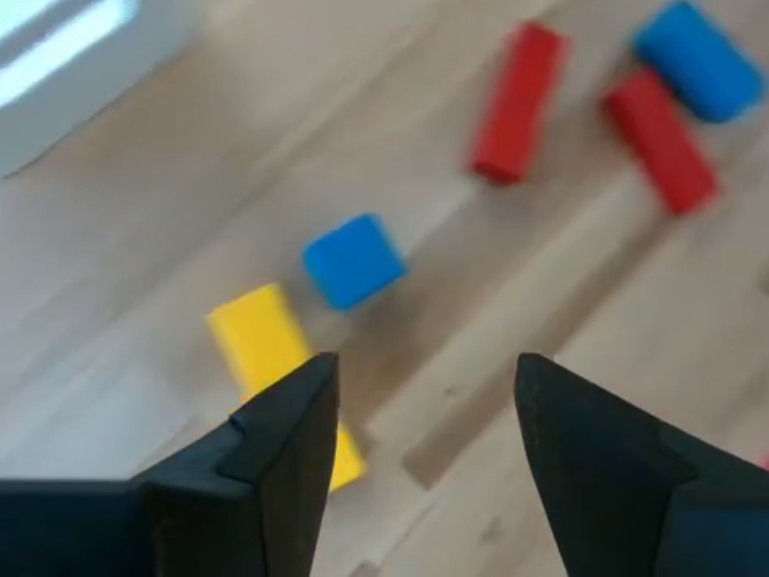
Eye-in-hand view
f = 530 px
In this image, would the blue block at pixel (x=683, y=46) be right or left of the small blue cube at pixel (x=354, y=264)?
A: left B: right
B
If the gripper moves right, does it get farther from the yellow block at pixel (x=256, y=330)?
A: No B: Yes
B
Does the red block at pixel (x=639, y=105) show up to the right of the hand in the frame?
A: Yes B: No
A
